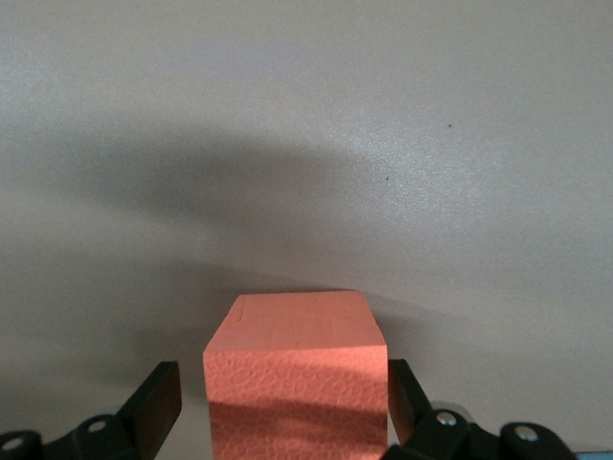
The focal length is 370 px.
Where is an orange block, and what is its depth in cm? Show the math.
Position in the image: (297, 361)
Edge pixels: (205, 375), (386, 375)
Size in the image = 386 - 205 = 181 px
True size ≈ 5.8 cm
Depth = focal length * true size / size in the image = 370 * 5.8 / 181 = 11.9 cm
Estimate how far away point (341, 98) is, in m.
0.165
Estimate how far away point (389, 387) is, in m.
0.145
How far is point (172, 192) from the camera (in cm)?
17.1
